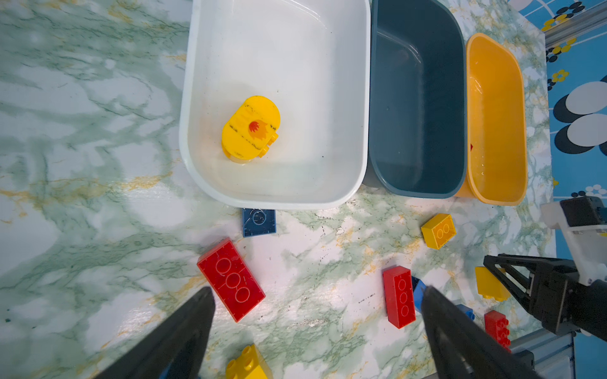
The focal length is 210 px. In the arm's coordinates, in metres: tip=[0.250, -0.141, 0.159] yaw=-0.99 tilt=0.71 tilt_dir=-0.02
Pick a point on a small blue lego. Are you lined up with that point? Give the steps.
Small blue lego: pixel (258, 219)
Where the gripper would land, going straight down: (252, 240)
Gap right in the image ≈ 0.002 m
Gap up in the image ≈ 0.023 m
Image right, in the arm's axes = (cos(yaw), sin(yaw)) = (cos(-0.99), sin(-0.99)) = (0.549, -0.836)
Image up, in the arm's axes = (-sin(yaw), cos(yaw)) = (0.836, 0.549)
Move = gap right × image right + gap up × image up = 0.002 × (0.549, -0.836) + 0.023 × (0.836, 0.549) = (0.020, 0.011) m
New position = tip + move = (0.250, -0.141) + (0.020, 0.011) = (0.270, -0.130) m
Distance to move = √(0.020² + 0.011²) = 0.023 m
Lined up (within 0.02 m)? 0.023 ≥ 0.02, so no
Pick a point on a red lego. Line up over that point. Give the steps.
Red lego: pixel (224, 269)
Where the gripper would land, going straight down: (252, 240)
Gap right in the image ≈ -0.028 m
Gap up in the image ≈ -0.019 m
Image right, in the arm's axes = (cos(yaw), sin(yaw)) = (cos(-0.99), sin(-0.99)) = (0.549, -0.836)
Image up, in the arm's axes = (-sin(yaw), cos(yaw)) = (0.836, 0.549)
Move = gap right × image right + gap up × image up = -0.028 × (0.549, -0.836) + (-0.019) × (0.836, 0.549) = (-0.031, 0.013) m
New position = tip + move = (0.250, -0.141) + (-0.031, 0.013) = (0.219, -0.128) m
Distance to move = √((-0.031)² + 0.013²) = 0.034 m
Lined up before the move (within 0.02 m)? 0.034 ≥ 0.02, so no
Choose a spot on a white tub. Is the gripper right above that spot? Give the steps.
White tub: pixel (285, 50)
Where the gripper would land, going straight down: (252, 240)
Gap right in the image ≈ 0.032 m
Gap up in the image ≈ 0.207 m
Image right, in the arm's axes = (cos(yaw), sin(yaw)) = (cos(-0.99), sin(-0.99)) = (0.549, -0.836)
Image up, in the arm's axes = (-sin(yaw), cos(yaw)) = (0.836, 0.549)
Move = gap right × image right + gap up × image up = 0.032 × (0.549, -0.836) + 0.207 × (0.836, 0.549) = (0.191, 0.087) m
New position = tip + move = (0.250, -0.141) + (0.191, 0.087) = (0.441, -0.054) m
Distance to move = √(0.191² + 0.087²) = 0.210 m
Lined up (within 0.02 m)? 0.210 ≥ 0.02, so no
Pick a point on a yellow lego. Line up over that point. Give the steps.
Yellow lego: pixel (439, 232)
Where the gripper would land, going straight down: (252, 240)
Gap right in the image ≈ 0.269 m
Gap up in the image ≈ -0.006 m, after correcting for the viewing angle (in raw pixels, the point is above the landing spot)
Image right, in the arm's axes = (cos(yaw), sin(yaw)) = (cos(-0.99), sin(-0.99)) = (0.549, -0.836)
Image up, in the arm's axes = (-sin(yaw), cos(yaw)) = (0.836, 0.549)
Move = gap right × image right + gap up × image up = 0.269 × (0.549, -0.836) + (-0.006) × (0.836, 0.549) = (0.143, -0.228) m
New position = tip + move = (0.250, -0.141) + (0.143, -0.228) = (0.393, -0.369) m
Distance to move = √(0.143² + (-0.228)²) = 0.269 m
Lined up before the move (within 0.02 m)? 0.269 ≥ 0.02, so no
